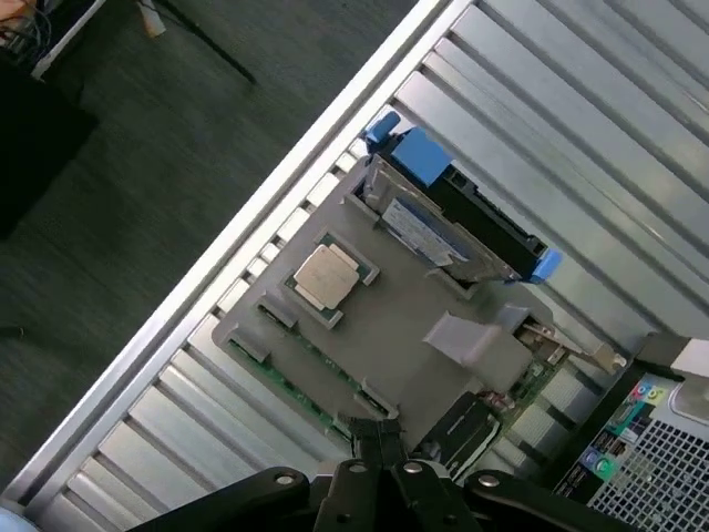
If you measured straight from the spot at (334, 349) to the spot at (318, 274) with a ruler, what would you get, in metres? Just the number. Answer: 0.066
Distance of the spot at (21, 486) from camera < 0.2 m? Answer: no
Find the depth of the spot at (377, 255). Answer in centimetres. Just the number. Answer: 37.2
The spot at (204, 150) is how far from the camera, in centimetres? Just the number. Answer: 121.8
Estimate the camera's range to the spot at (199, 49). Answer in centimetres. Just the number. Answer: 123.3
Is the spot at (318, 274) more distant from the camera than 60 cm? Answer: no
